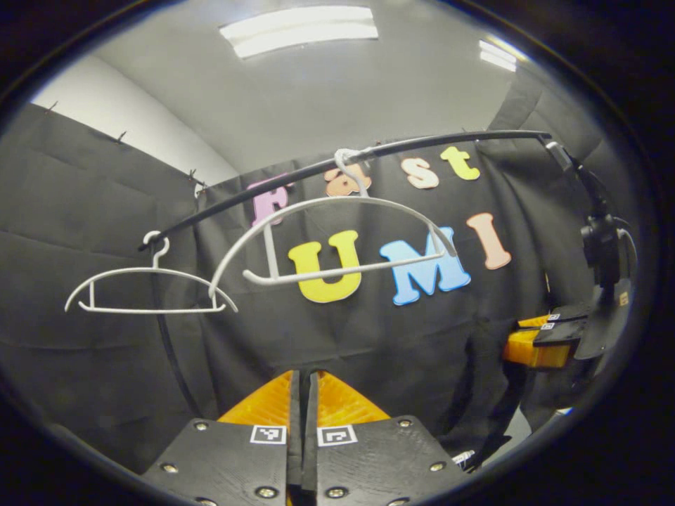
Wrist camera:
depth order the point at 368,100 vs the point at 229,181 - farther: the point at 368,100
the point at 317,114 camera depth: 1860 mm
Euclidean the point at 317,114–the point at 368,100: 547 mm
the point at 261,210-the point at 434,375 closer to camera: the point at 434,375
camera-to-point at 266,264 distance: 978 mm
